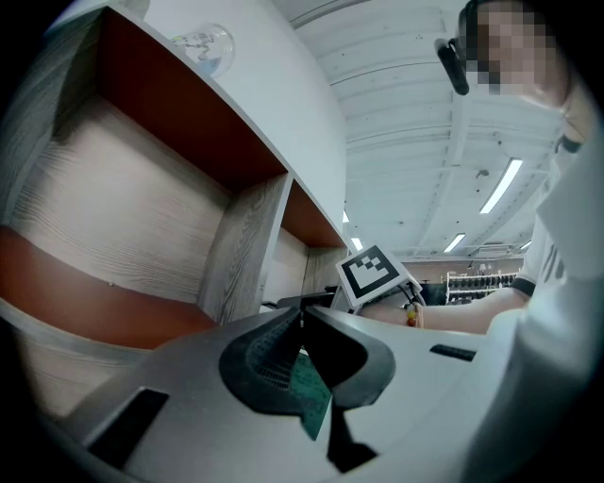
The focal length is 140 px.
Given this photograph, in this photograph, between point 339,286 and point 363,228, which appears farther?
point 363,228

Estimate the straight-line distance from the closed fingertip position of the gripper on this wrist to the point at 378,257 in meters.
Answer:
0.097

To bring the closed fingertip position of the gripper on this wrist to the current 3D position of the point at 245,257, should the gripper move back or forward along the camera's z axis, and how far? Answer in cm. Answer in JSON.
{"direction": "forward", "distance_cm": 4.5}

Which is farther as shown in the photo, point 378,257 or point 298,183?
point 298,183

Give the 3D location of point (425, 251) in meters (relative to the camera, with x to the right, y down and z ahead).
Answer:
(3.900, 0.337, 3.656)

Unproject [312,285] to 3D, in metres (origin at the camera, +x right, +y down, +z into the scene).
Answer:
(0.037, 0.137, 0.426)

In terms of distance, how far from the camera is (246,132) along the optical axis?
0.411ft

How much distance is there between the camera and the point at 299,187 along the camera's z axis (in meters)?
0.201

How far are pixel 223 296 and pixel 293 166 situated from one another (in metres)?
0.405

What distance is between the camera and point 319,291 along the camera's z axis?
408 millimetres

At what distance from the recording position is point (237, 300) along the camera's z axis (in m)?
0.137

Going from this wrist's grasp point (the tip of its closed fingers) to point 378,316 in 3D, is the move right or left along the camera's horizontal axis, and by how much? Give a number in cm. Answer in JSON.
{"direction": "right", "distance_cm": 7.5}

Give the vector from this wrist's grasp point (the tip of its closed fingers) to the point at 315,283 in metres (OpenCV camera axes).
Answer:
(0.037, 0.078, 0.314)

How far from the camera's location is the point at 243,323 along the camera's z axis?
0.077 meters

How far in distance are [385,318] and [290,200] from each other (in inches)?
8.48

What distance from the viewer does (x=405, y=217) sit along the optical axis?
104.26 inches

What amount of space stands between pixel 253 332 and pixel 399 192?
9.254ft

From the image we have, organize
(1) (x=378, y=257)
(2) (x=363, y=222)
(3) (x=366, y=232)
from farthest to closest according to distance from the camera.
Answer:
1. (3) (x=366, y=232)
2. (2) (x=363, y=222)
3. (1) (x=378, y=257)

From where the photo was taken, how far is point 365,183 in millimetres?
2137

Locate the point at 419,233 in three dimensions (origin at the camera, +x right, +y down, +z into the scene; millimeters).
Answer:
(3047, -187, 3057)

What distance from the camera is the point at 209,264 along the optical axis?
0.193 metres

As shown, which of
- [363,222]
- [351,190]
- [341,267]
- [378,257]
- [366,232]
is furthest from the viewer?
[366,232]

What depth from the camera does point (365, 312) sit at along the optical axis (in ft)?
0.458

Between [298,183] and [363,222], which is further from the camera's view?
[363,222]

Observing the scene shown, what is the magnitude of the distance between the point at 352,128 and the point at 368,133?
0.663 ft

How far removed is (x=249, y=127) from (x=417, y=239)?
181.32 inches

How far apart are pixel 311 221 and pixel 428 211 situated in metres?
3.260
